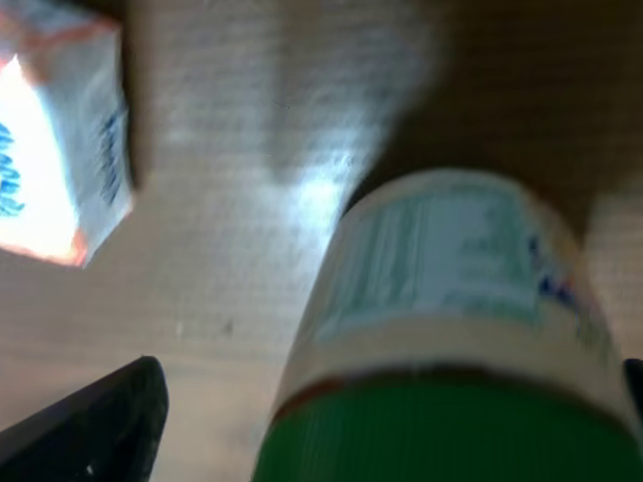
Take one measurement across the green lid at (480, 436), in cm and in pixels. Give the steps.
True size ≈ 5.1 cm
Endpoints: (267, 436), (630, 436)
Size in the image = 630 - 267 = 363 px
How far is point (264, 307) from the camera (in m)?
0.150
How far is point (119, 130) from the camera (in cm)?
11.0
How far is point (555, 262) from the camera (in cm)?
8.7
